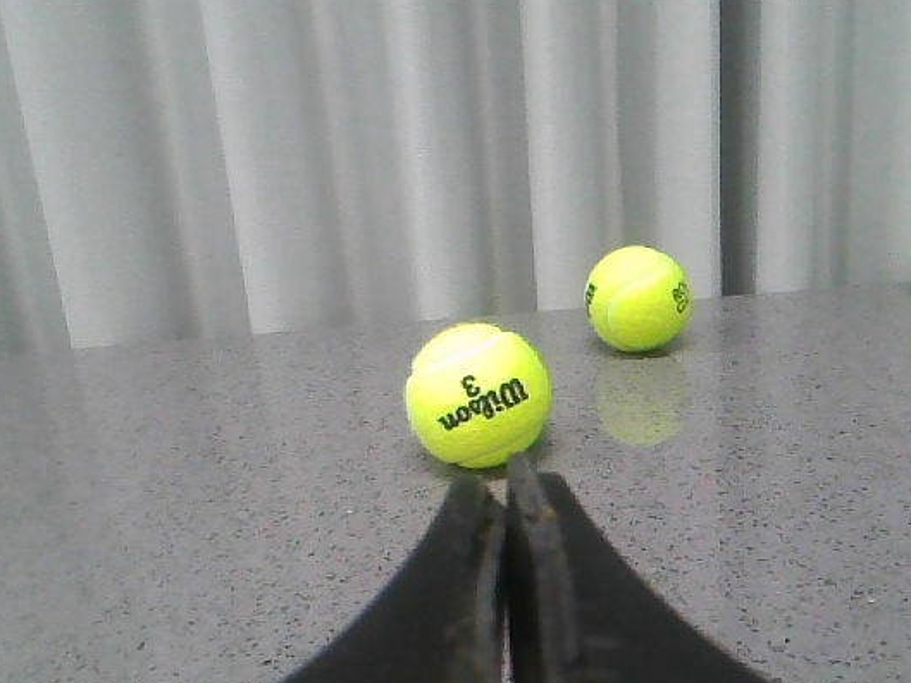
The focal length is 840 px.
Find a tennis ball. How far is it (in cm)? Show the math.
Position in the image: (479, 384)
Endpoints: (405, 395), (550, 395)
Span in pixels = 550 - 405 = 145 px
Physical span ≈ 6.7 cm
Distance = focal length * physical span / span in pixels = 840 * 6.7 / 145 = 38.8 cm
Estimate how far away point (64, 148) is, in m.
0.624
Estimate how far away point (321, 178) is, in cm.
65.8
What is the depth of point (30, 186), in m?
0.642
